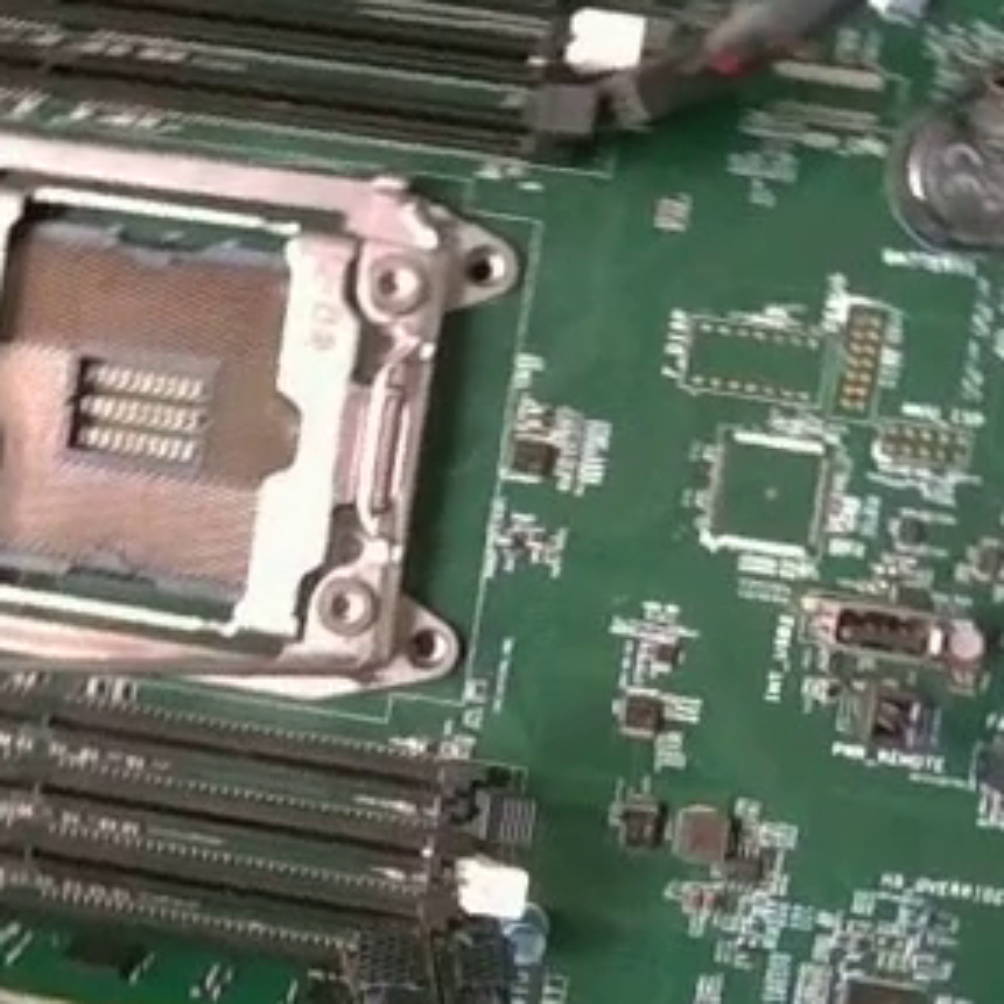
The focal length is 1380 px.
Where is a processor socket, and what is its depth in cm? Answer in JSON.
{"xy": [138, 372], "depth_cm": 20.5}
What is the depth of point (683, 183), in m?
0.200
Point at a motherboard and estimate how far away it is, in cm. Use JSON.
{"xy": [22, 460], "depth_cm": 20.6}
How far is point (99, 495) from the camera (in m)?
0.205
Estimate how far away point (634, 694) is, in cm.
20.4
